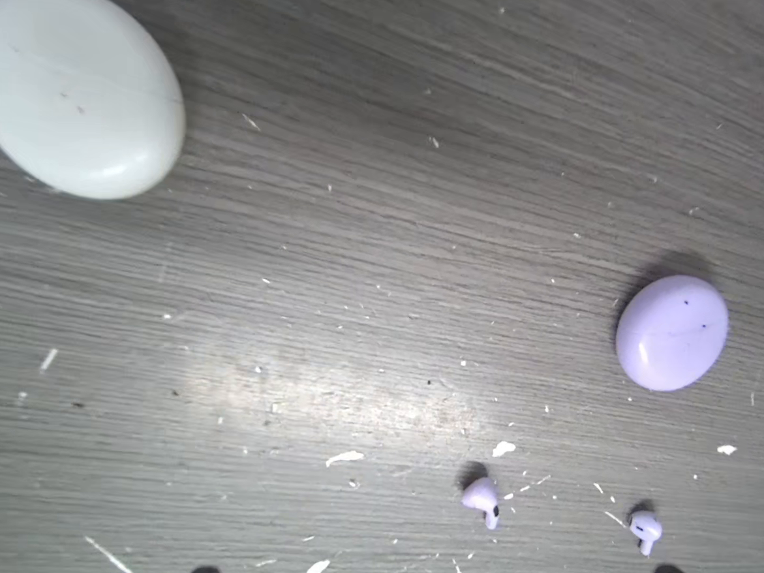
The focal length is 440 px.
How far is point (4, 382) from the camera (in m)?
0.154
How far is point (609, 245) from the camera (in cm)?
18.6
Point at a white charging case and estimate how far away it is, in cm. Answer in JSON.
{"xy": [72, 88], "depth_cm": 11.5}
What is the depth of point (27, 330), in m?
0.150
